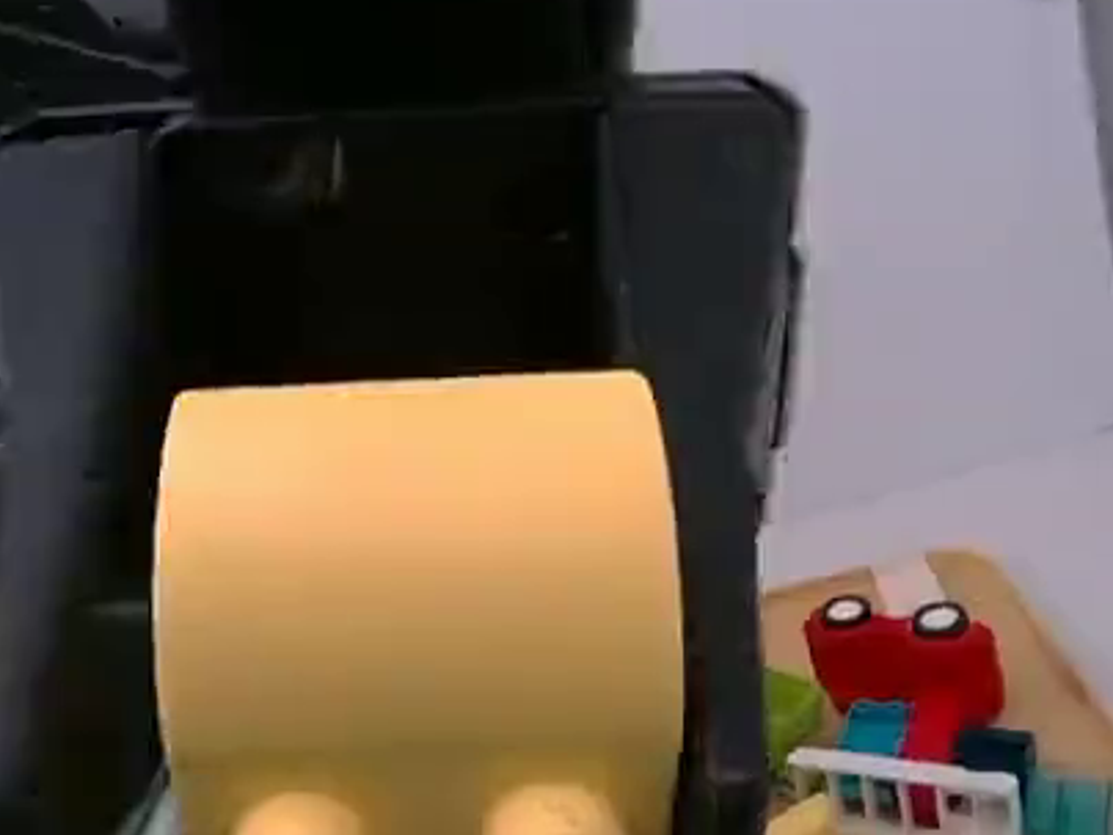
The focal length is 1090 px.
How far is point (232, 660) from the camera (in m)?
0.063
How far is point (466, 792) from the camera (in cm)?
6.6
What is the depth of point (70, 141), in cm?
10.8
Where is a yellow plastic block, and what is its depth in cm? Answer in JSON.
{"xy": [420, 577], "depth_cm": 6.4}
